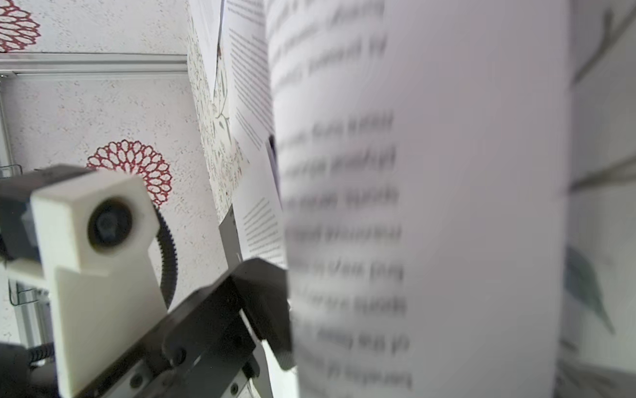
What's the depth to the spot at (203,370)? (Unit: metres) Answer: 0.179
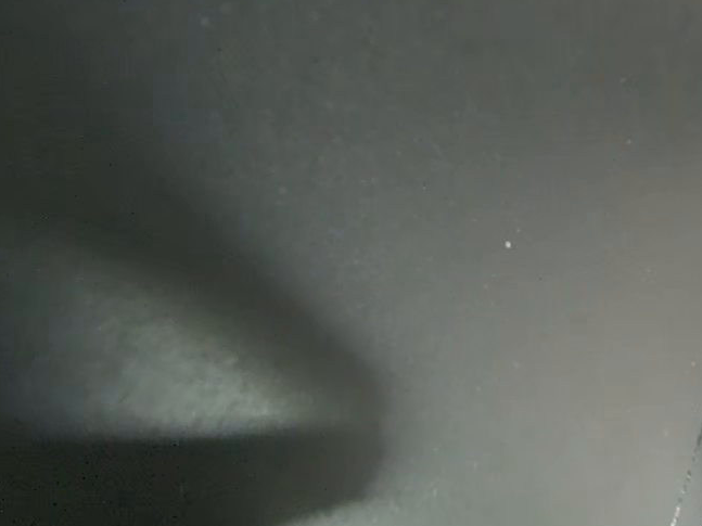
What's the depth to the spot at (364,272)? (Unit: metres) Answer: 0.089
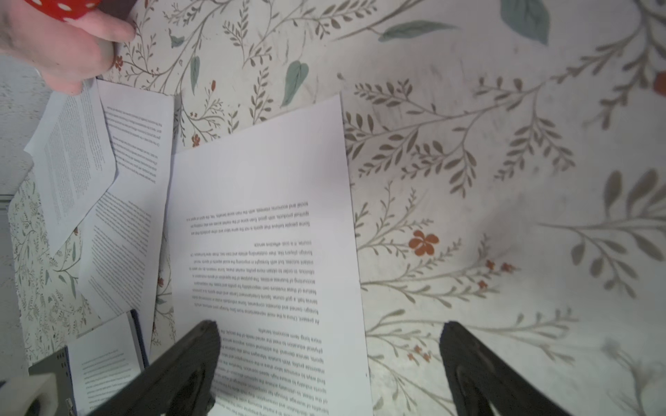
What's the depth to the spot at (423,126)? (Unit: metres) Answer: 0.128
